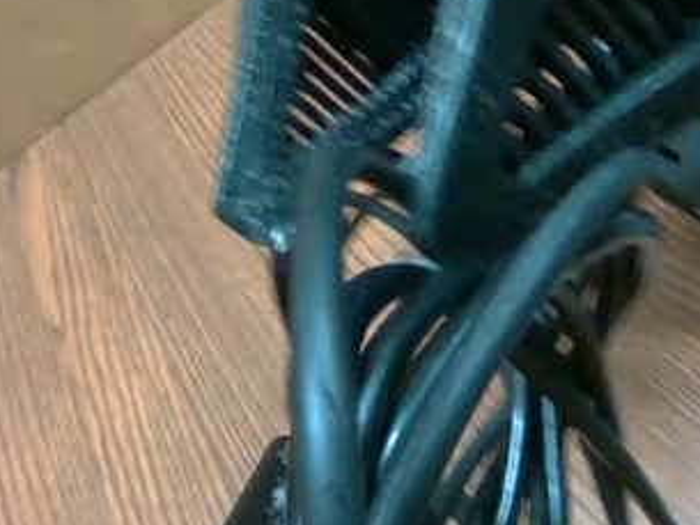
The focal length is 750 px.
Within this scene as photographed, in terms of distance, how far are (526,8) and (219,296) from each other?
0.444 metres

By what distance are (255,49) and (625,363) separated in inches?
11.27

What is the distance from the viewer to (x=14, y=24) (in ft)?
2.202

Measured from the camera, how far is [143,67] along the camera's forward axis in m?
0.739

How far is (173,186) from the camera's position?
61.1 cm

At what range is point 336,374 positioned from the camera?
7.1 centimetres

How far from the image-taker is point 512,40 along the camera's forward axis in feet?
0.315

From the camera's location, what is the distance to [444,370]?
8.3 centimetres

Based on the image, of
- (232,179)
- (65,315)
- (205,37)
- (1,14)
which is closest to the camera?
(232,179)

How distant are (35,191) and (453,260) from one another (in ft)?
2.211

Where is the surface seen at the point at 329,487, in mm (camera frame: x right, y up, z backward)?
(-2, -20, -67)

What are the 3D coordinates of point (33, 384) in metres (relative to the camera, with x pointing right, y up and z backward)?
(-0.232, -0.089, -0.554)

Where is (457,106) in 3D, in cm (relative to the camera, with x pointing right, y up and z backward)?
(1.4, 2.0, -9.5)

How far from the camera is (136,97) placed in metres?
0.715

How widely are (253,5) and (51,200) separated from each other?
575 mm

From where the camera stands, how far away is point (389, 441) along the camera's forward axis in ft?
0.259

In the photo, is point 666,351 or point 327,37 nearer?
point 327,37

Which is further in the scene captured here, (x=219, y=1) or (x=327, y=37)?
(x=219, y=1)

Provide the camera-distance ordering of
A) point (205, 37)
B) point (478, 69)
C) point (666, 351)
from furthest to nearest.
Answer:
point (205, 37) → point (666, 351) → point (478, 69)

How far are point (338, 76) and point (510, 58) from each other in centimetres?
8.2

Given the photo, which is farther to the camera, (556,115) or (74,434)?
(74,434)

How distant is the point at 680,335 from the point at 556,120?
30.3cm

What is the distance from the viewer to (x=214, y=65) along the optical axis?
68.8 centimetres
